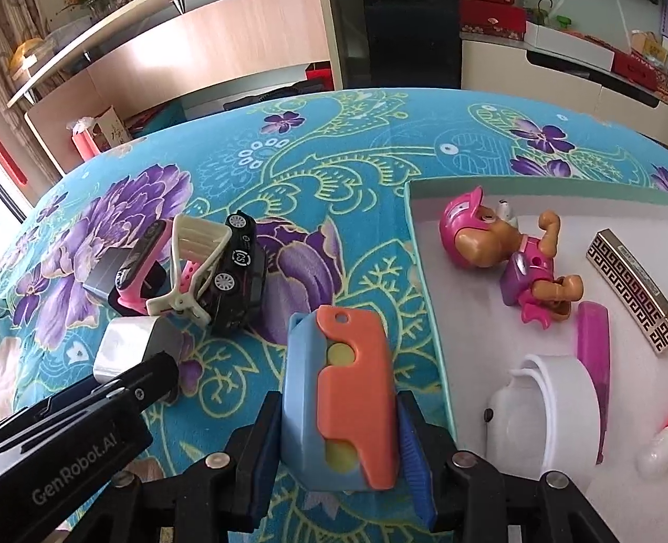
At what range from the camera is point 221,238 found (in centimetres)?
15.4

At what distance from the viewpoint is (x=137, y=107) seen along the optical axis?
124.6 cm

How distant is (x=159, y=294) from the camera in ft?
0.60

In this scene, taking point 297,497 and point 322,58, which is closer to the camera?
point 297,497

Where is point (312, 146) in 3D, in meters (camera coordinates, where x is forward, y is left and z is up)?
(0.255, 0.018, 0.105)

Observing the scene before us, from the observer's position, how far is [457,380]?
12.6cm

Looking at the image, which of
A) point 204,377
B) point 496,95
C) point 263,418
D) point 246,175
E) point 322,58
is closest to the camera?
point 263,418

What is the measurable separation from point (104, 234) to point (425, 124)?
30.7 centimetres

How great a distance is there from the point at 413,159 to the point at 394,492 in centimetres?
21.5

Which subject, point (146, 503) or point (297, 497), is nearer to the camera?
point (146, 503)

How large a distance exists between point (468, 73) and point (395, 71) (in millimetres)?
275

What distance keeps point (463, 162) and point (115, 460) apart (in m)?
0.26

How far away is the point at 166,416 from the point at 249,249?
97 mm

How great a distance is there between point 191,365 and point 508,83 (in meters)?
1.36

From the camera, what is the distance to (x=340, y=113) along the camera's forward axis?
0.28 meters

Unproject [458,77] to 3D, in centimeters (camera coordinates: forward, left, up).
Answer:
(98.0, -44.9, 74.1)

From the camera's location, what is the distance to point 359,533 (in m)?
0.09

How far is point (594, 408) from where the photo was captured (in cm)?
6.7

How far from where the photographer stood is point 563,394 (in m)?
0.07

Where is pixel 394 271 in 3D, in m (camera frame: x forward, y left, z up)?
(0.171, -0.032, 0.000)

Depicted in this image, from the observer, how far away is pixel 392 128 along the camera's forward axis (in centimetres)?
25.6

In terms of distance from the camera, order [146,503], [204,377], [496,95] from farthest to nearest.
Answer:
[496,95] → [204,377] → [146,503]

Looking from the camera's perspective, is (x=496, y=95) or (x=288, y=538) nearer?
(x=288, y=538)
